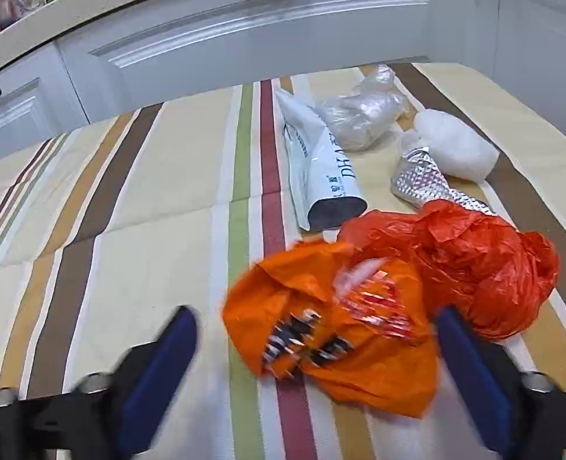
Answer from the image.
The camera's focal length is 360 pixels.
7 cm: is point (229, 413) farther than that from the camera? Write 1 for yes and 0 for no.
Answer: 1
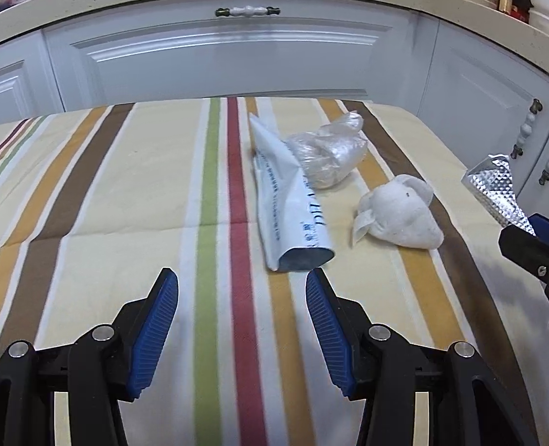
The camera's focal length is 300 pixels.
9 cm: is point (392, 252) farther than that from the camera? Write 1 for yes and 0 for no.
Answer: 1
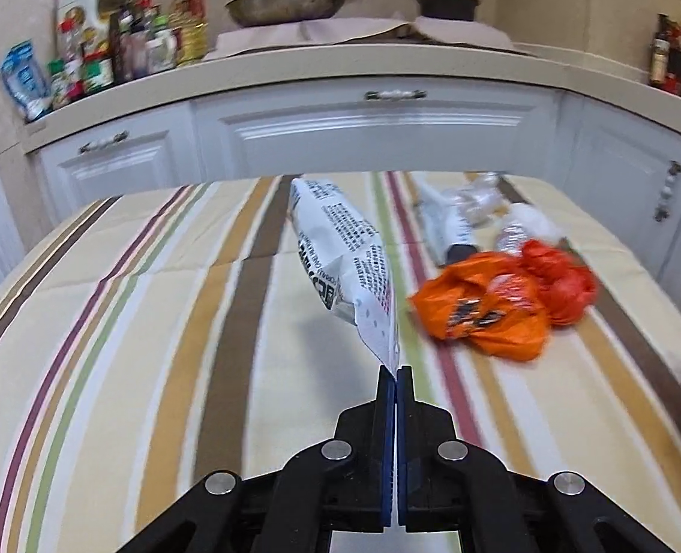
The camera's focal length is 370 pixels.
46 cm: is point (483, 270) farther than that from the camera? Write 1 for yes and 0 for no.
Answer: 0
